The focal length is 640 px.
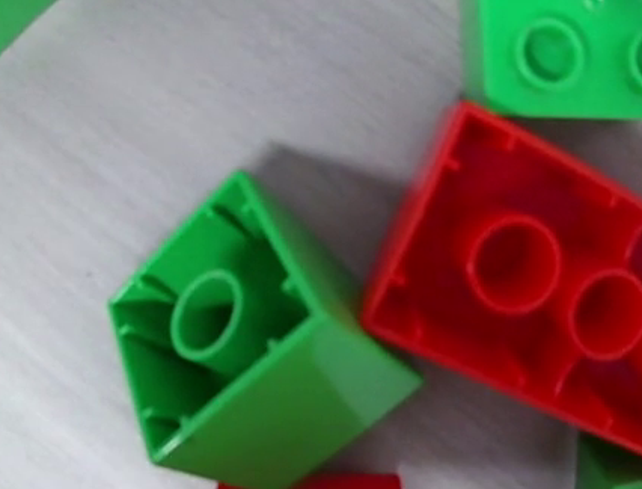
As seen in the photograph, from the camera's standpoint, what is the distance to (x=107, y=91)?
10.1 centimetres

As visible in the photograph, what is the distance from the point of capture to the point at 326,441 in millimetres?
92

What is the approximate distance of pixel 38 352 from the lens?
0.110 meters

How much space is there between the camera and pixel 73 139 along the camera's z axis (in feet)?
0.336

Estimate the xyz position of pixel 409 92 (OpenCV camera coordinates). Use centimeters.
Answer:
(1.4, -2.4, 9.7)

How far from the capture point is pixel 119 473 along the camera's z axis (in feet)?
0.373

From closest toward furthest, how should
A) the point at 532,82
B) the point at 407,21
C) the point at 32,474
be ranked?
the point at 532,82
the point at 407,21
the point at 32,474

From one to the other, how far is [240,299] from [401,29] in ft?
0.160

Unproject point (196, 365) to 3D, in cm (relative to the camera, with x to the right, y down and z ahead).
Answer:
(-2.0, 1.9, 9.8)

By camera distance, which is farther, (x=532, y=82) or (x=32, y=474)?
(x=32, y=474)

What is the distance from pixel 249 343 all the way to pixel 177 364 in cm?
1.8

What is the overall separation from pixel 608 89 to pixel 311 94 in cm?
4.6

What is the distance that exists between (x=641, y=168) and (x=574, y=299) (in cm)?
3.3

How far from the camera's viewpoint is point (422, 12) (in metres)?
0.095

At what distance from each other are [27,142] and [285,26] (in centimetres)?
4.9

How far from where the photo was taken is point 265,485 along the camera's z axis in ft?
0.309

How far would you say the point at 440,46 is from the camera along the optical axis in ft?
0.314

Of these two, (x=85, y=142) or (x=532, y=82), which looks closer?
(x=532, y=82)

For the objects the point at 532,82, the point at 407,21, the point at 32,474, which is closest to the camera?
the point at 532,82

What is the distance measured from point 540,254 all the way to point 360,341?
0.086 feet

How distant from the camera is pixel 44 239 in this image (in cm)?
10.6

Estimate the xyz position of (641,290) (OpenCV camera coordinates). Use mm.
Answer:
(43, 6, 78)
